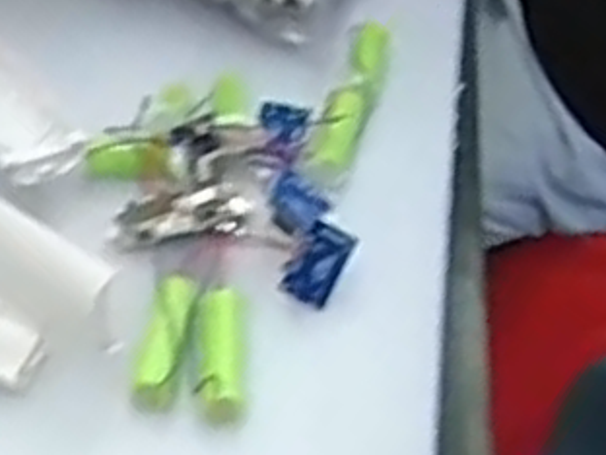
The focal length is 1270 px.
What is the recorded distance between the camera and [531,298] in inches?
38.95

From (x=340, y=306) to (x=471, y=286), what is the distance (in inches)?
1.86

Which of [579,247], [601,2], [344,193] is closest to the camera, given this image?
[344,193]

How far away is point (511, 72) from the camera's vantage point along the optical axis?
879 mm

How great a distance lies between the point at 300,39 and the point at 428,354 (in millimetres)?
191

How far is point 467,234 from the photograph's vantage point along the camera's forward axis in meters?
0.473

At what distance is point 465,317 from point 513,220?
0.473 m

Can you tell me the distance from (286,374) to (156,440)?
0.161ft

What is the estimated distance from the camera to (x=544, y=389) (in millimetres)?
1049

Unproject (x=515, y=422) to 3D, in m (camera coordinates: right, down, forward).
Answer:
(0.175, 0.161, 1.062)

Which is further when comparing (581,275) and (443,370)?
(581,275)

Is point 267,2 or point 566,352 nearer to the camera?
point 267,2

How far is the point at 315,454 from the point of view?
41.1cm

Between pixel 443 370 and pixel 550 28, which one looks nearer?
pixel 443 370

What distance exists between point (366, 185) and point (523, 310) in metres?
0.532

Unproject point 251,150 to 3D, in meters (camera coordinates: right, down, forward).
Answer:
(-0.020, -0.030, 0.496)

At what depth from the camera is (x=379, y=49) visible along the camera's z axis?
22.06 inches

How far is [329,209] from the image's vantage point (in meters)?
0.481

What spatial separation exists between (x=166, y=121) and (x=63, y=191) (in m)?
0.054

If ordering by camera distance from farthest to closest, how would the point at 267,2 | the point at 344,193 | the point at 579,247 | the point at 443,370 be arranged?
the point at 579,247 → the point at 267,2 → the point at 344,193 → the point at 443,370

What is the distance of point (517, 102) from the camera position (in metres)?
0.879

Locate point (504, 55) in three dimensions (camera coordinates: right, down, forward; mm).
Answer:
(140, -120, 884)

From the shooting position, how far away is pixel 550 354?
1.030 meters
